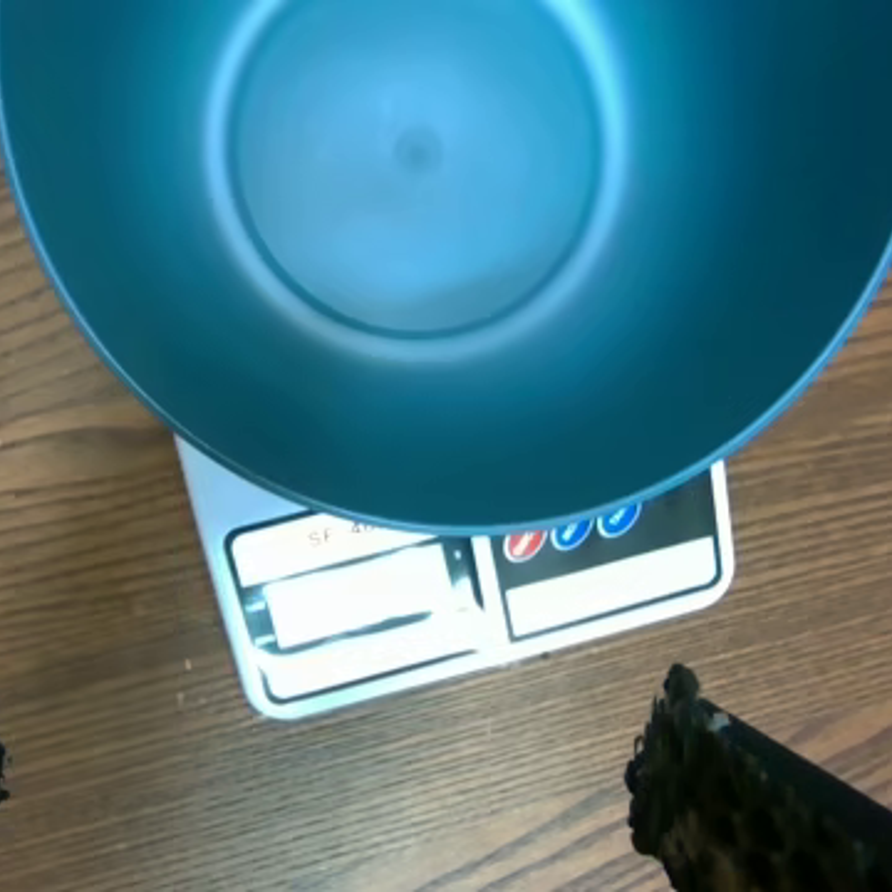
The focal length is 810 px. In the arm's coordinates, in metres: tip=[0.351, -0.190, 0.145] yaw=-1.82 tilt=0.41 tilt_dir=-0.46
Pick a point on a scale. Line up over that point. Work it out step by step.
Scale: pixel (372, 610)
Where the gripper would land: (289, 541)
Error right in the image ≈ 0.025 m
Error up in the image ≈ -0.021 m
Image right, in the arm's axes = (cos(yaw), sin(yaw)) = (cos(-1.82), sin(-1.82)) = (-0.247, -0.969)
Image up, in the arm's axes = (-sin(yaw), cos(yaw)) = (0.969, -0.247)
Move = error right * image right + error up * image up = 0.025 * (-0.247, -0.969) + (-0.021) * (0.969, -0.247) = (-0.027, -0.019) m
Goal = tip + move = (0.351, -0.190) + (-0.027, -0.019) = (0.324, -0.209) m
Length of the move = sqrt((-0.027)^2 + (-0.019)^2) = 0.033 m
Lined up before moving (within 0.02 m)? 0.033 >= 0.02, so no
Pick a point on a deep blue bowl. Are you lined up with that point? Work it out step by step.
Deep blue bowl: pixel (467, 244)
Where the gripper would land: (289, 541)
Error right in the image ≈ 0.045 m
Error up in the image ≈ 0.079 m
Image right, in the arm's axes = (cos(yaw), sin(yaw)) = (cos(-1.82), sin(-1.82)) = (-0.247, -0.969)
Image up, in the arm's axes = (-sin(yaw), cos(yaw)) = (0.969, -0.247)
Move = error right * image right + error up * image up = 0.045 * (-0.247, -0.969) + 0.079 * (0.969, -0.247) = (0.065, -0.063) m
Goal = tip + move = (0.351, -0.190) + (0.065, -0.063) = (0.416, -0.253) m
Length of the move = sqrt(0.065^2 + (-0.063)^2) = 0.091 m
Lined up (within 0.02 m)? 0.091 >= 0.02, so no
